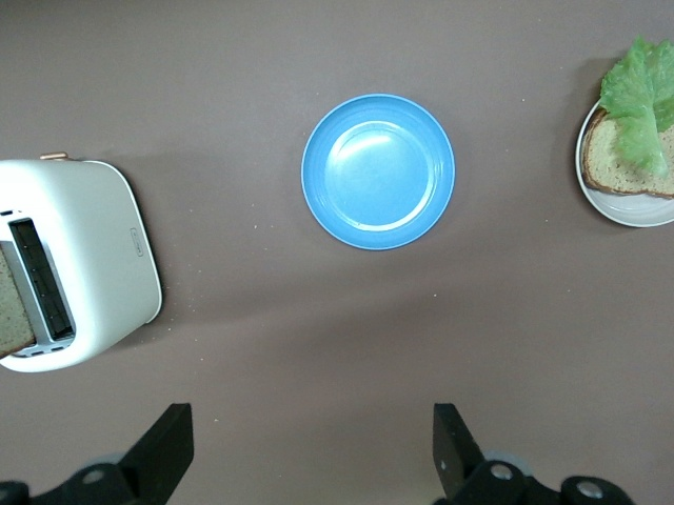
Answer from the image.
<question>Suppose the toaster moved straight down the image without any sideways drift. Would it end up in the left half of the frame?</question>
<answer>Yes.</answer>
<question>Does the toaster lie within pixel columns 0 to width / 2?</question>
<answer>Yes.</answer>
